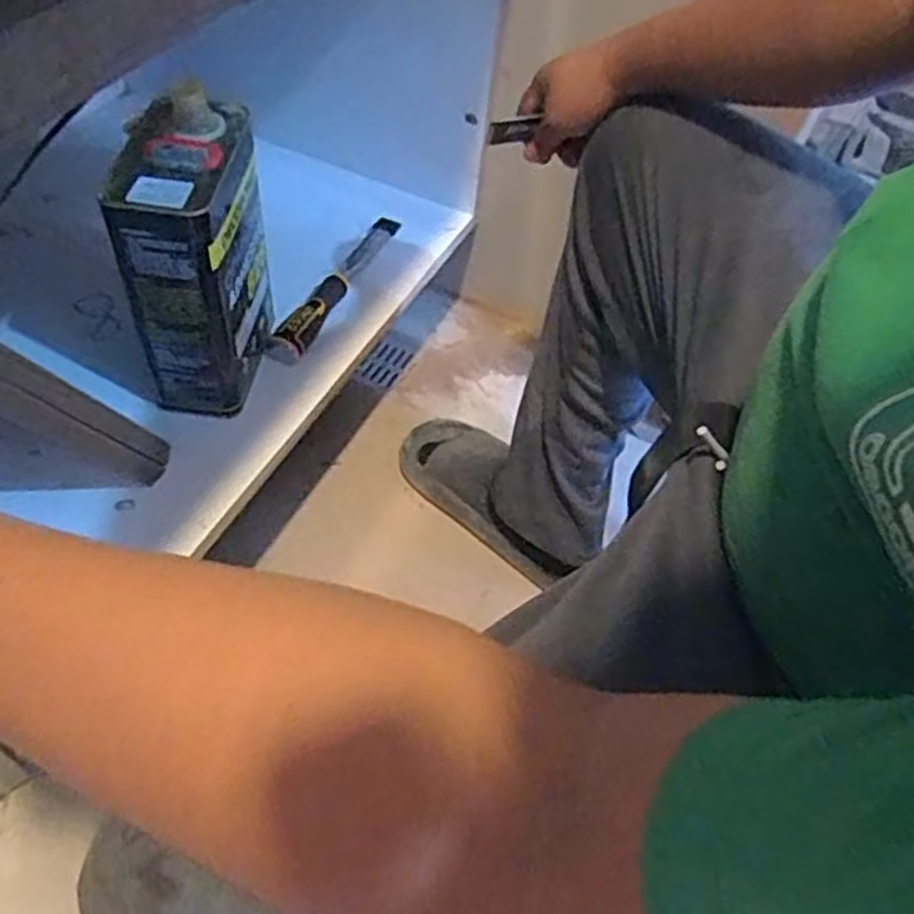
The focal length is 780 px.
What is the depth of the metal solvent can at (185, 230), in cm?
75.2
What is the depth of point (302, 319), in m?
0.886
